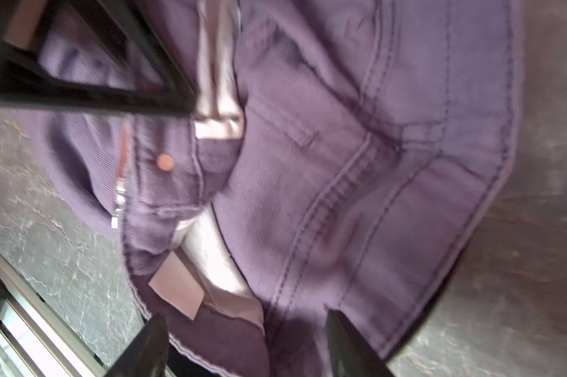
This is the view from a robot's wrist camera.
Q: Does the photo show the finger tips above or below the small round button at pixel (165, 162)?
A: Below
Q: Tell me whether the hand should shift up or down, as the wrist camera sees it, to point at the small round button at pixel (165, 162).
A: Up
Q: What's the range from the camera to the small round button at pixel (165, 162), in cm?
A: 13.9 centimeters
